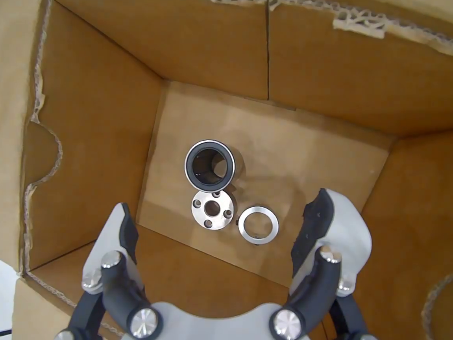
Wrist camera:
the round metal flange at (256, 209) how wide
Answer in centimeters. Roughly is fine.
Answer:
Just about 5 centimeters.
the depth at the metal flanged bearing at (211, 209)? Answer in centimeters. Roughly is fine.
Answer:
Somewhere near 25 centimeters.
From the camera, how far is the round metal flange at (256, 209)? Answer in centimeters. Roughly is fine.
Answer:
Depth: 23 centimeters.
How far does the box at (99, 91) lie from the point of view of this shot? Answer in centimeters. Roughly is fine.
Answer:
The box at (99, 91) sits about 17 centimeters away.
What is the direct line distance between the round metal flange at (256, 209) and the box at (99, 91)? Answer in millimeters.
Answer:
I'd say 204 millimeters.
